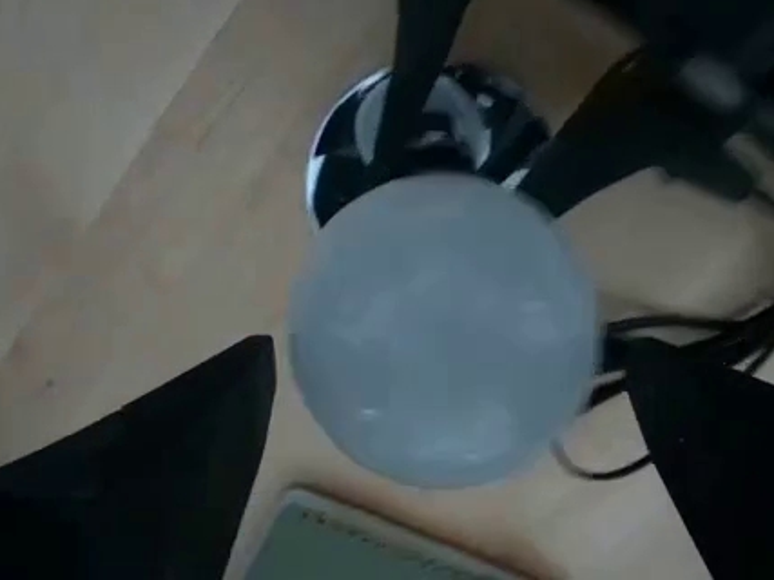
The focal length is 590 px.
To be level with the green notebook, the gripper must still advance 0.122 m.
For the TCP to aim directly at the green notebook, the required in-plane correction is 0.041 m to the left and 0.175 m down.
